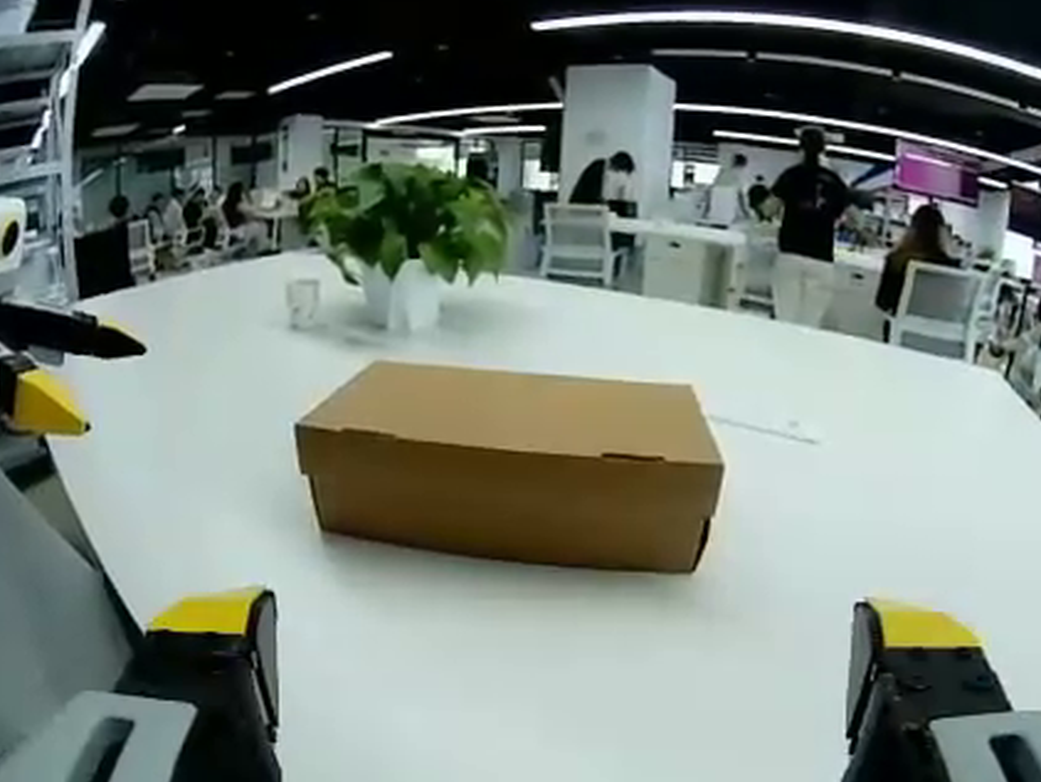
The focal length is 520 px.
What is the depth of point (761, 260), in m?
3.033
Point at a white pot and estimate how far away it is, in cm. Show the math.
Location: (403, 304)
Edges: (365, 304), (441, 290)
Size in the image = sqrt((441 - 365)^2 + (304 - 290)^2) = 77 px
Real size ≈ 14.1 cm
Distance from the camera = focal length * real size / size in the image = 520 * 14.1 / 77 = 95.2 cm
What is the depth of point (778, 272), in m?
2.821
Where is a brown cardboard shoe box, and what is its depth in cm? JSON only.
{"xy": [435, 457], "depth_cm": 33.4}
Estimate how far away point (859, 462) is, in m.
0.509
